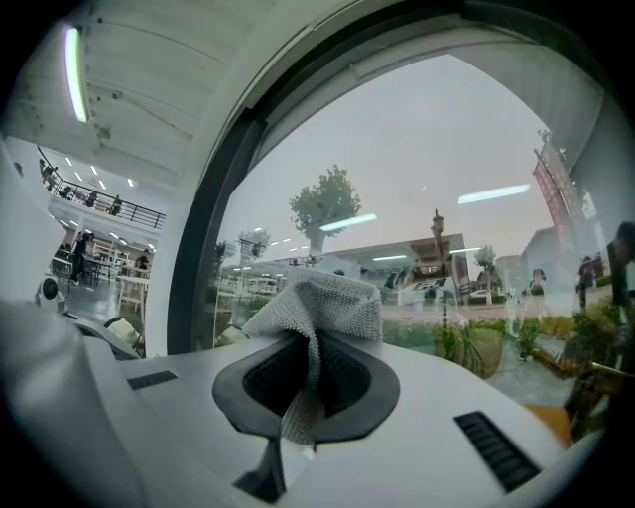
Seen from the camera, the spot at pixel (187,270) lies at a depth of 577 millimetres.
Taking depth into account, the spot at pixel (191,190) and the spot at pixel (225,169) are 1026 millimetres apart.
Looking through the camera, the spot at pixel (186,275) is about 570 millimetres away.
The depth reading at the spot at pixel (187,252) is 584 millimetres.
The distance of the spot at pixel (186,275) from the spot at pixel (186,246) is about 137 millimetres.
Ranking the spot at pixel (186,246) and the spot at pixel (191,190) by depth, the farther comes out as the spot at pixel (191,190).
